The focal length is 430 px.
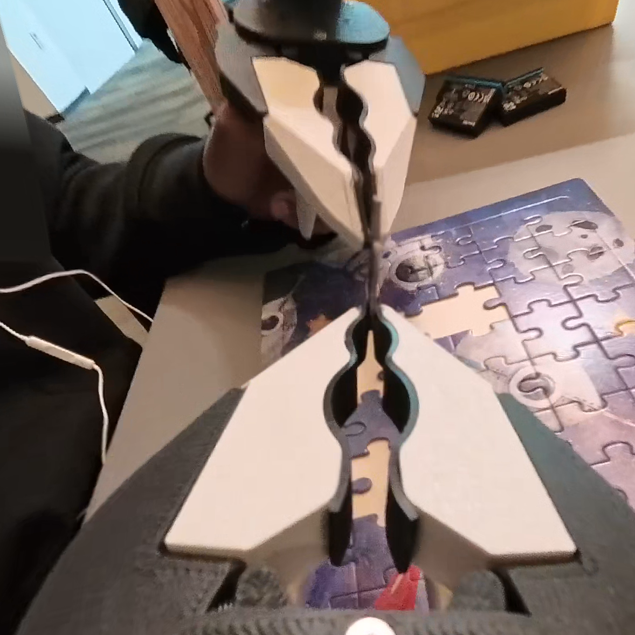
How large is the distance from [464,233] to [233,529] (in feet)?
0.787

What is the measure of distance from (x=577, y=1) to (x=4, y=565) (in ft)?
1.804

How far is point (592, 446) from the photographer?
0.511ft

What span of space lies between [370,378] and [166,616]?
0.551 ft

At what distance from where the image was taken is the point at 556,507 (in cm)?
6.4

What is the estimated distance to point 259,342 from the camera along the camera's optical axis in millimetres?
267

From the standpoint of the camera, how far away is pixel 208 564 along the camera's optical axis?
0.063m

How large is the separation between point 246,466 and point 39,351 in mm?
242

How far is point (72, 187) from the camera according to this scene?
1.265 ft

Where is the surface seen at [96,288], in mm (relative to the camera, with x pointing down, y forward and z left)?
(-19, 345, 158)

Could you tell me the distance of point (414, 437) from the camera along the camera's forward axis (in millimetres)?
80

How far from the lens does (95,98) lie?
424.0 cm

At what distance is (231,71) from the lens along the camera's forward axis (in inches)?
7.47

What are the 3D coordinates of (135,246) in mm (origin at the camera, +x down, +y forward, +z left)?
(-50, 350, 132)

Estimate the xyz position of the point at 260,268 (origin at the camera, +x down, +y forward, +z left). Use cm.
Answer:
(-3.3, 31.8, 3.8)

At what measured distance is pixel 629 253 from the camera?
0.210 metres
